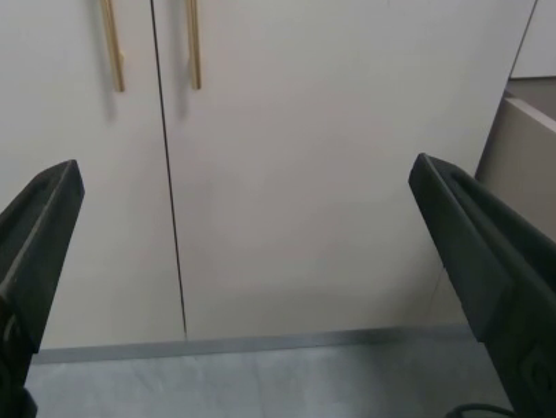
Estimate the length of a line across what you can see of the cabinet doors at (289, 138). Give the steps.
True size ~ 40.5 cm
Opposite edges: (168, 138), (486, 138)
Apparent size = 486 - 168 = 318 px
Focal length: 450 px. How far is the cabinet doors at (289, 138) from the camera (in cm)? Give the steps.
Depth = focal length * true size / apparent size = 450 * 40.5 / 318 = 57.3 cm
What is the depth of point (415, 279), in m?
0.721
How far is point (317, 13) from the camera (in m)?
0.453
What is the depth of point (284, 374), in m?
0.861
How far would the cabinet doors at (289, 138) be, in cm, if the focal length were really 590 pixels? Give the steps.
Depth = focal length * true size / apparent size = 590 * 40.5 / 318 = 75.1 cm
